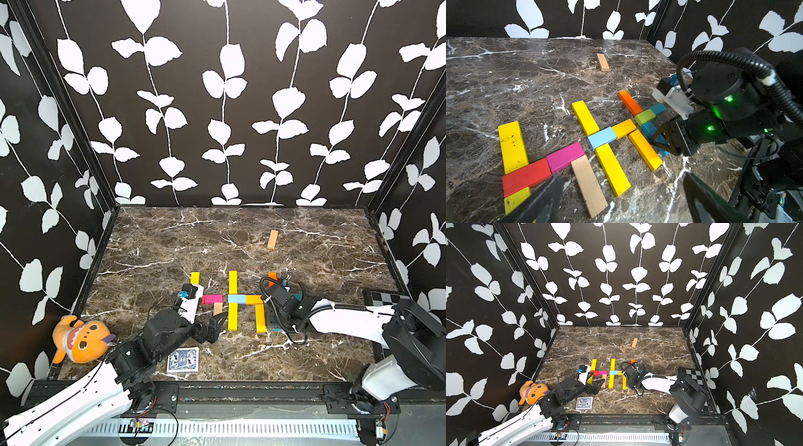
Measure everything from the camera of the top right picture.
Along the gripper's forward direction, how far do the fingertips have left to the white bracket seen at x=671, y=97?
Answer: About 17.4 centimeters.
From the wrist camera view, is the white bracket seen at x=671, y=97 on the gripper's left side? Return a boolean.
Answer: False
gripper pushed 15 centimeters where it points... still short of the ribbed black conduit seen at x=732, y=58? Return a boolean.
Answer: False
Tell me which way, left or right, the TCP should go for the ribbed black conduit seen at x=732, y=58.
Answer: Right.
